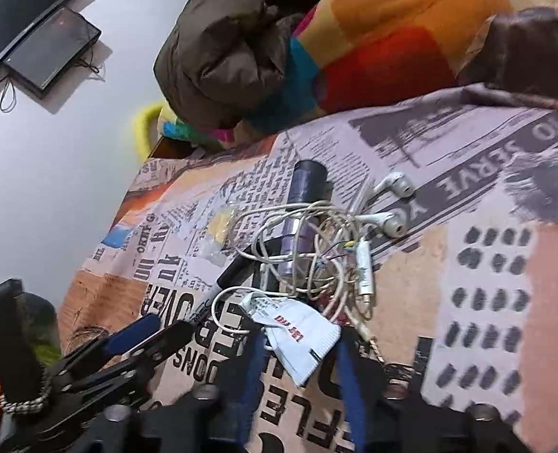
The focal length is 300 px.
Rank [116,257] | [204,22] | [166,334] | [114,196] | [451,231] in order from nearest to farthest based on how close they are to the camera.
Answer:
[451,231]
[166,334]
[204,22]
[116,257]
[114,196]

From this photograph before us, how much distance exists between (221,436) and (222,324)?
165 millimetres

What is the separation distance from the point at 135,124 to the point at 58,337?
0.992m

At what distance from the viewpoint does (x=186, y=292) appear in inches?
10.88

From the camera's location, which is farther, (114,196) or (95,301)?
(114,196)

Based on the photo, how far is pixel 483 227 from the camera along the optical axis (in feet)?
0.427

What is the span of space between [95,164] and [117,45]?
0.611 metres

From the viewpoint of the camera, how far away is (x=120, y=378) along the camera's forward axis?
0.134 metres

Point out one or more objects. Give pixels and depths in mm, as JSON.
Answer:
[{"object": "newspaper-print bedcover", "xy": [487, 311], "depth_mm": 109}, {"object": "purple cylinder", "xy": [305, 186], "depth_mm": 203}]

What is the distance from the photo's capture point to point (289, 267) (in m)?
0.180

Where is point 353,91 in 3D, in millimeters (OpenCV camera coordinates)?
(83, -158, 308)

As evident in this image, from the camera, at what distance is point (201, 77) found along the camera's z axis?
0.287 m

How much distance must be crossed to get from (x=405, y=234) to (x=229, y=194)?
0.202 metres

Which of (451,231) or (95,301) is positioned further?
(95,301)

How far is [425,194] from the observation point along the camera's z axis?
16.4 cm

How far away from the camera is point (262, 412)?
15.8cm

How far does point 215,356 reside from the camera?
207mm

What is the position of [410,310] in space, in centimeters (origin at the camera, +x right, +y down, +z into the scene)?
(6.7, 4.2, 13.6)
